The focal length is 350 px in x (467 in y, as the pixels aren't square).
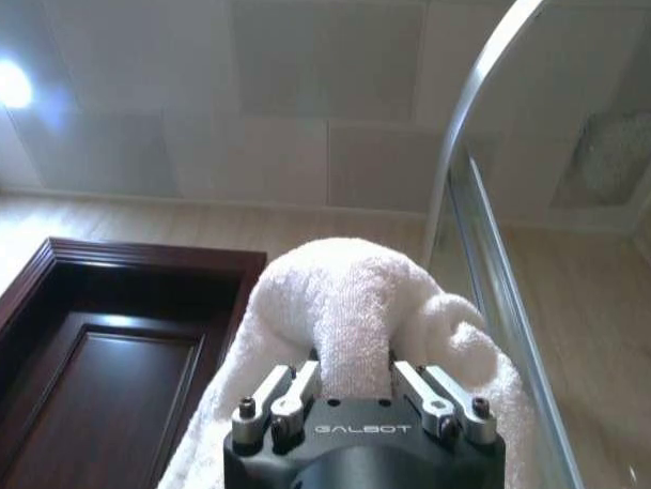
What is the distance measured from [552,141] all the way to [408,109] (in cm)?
48.0

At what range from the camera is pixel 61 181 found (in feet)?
5.169

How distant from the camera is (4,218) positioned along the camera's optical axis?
1505 mm

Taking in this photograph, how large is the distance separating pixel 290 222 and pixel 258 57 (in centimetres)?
47.5

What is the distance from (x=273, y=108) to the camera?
4.181 ft

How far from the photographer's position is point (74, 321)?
1227mm

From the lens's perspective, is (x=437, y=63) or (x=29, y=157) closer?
(x=437, y=63)

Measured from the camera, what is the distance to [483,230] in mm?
656

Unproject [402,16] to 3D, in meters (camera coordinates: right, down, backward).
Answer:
(0.237, -0.524, -1.060)

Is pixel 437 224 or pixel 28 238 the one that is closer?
pixel 437 224

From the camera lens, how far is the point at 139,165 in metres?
1.481

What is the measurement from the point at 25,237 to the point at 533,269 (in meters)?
1.959

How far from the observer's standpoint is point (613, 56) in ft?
3.258

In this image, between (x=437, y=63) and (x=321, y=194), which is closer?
(x=437, y=63)

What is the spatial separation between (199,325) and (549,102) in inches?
50.35

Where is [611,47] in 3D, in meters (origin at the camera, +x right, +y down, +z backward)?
(0.830, -0.427, -0.984)

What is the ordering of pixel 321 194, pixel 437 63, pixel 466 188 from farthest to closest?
pixel 321 194 > pixel 437 63 > pixel 466 188

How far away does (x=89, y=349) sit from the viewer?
116.7cm

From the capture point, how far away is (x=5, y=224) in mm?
1478

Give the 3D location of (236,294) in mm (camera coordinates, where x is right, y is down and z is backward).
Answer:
(-312, 132, -1233)

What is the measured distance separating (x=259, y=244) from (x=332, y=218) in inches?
11.92

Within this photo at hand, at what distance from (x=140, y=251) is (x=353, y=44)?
0.925 m

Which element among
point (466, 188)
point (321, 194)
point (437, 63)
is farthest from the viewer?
point (321, 194)
